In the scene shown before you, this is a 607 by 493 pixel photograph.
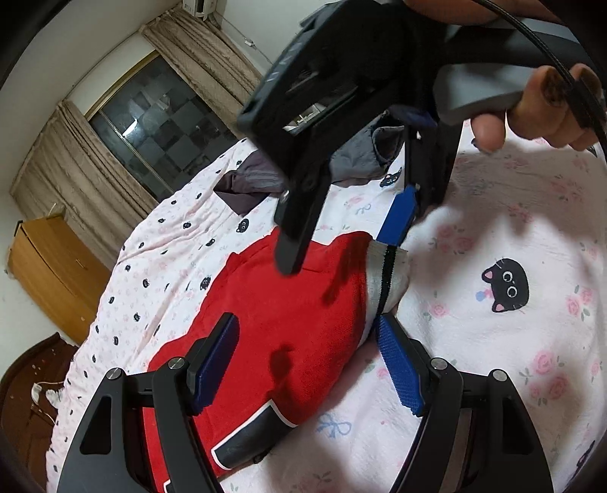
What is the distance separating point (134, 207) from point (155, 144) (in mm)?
602

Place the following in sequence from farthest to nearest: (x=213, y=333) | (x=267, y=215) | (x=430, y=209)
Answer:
(x=267, y=215)
(x=430, y=209)
(x=213, y=333)

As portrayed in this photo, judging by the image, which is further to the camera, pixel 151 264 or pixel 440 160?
pixel 151 264

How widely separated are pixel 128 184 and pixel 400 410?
7.363ft

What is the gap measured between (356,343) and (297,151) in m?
0.092

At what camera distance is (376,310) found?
113mm

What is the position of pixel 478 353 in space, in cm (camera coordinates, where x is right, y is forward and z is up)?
(7.6, 7.4, -4.2)

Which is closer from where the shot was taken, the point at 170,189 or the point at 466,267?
the point at 466,267

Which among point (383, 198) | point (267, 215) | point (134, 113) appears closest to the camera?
point (383, 198)

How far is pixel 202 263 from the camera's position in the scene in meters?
0.461

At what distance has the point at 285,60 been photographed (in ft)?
0.197

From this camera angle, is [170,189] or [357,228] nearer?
[357,228]

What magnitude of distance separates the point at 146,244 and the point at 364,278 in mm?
889

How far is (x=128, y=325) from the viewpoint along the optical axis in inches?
23.81

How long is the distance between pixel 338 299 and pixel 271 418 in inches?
2.82

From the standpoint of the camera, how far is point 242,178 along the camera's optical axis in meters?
0.480

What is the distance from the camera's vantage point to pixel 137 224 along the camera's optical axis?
5.455 ft

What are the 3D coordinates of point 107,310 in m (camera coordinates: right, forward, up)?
(-0.733, 0.622, -0.204)

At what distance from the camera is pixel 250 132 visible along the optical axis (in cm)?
6.8

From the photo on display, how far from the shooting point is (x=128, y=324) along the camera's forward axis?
23.96 inches

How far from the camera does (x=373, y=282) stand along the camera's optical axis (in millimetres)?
114

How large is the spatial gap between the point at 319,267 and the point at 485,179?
0.142 meters

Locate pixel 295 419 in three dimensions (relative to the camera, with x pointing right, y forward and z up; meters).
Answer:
(-0.004, 0.095, -0.081)
